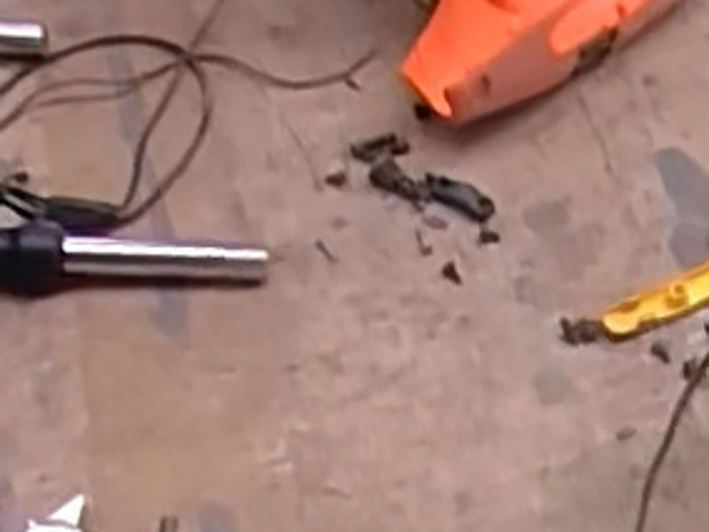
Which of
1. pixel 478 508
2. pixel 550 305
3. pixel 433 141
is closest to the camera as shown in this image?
pixel 478 508

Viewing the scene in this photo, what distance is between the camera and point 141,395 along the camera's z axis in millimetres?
942

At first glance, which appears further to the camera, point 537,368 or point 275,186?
point 275,186

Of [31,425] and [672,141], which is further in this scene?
[672,141]

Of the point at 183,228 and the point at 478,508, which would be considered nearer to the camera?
the point at 478,508

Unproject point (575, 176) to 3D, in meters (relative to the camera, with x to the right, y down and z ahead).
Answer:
(0.168, -0.069, 1.080)

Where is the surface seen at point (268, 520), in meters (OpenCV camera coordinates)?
(-0.054, 0.161, 0.903)

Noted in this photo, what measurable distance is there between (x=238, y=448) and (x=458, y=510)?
0.488 feet

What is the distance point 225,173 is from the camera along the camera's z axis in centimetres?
109.2

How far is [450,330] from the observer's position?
3.251 feet

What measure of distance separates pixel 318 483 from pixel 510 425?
0.13 metres

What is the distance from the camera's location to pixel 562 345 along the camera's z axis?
0.98 m

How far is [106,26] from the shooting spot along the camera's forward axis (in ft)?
3.98

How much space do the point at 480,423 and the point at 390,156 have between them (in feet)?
0.80

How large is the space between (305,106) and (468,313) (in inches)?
9.51

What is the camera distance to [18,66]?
115.1cm

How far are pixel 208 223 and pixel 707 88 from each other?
40.6 cm

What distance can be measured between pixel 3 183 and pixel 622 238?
456 mm

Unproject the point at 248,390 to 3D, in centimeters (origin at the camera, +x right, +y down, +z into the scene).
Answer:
(-7.1, 8.4, 95.8)

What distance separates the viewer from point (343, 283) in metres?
1.02

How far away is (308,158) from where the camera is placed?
1085mm

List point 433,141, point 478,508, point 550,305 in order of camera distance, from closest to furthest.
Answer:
point 478,508 → point 550,305 → point 433,141

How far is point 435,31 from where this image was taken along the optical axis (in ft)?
3.73
